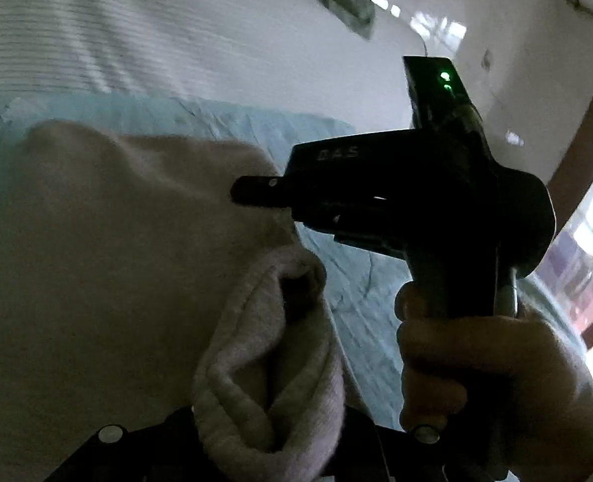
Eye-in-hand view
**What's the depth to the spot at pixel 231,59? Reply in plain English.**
The spot at pixel 231,59 lies at roughly 39.0 cm from the camera.

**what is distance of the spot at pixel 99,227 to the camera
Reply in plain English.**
Measured from the camera, the spot at pixel 99,227 is 15.8 cm away.

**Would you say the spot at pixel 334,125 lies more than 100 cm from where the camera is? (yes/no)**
no

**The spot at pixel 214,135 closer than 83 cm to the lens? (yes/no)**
yes

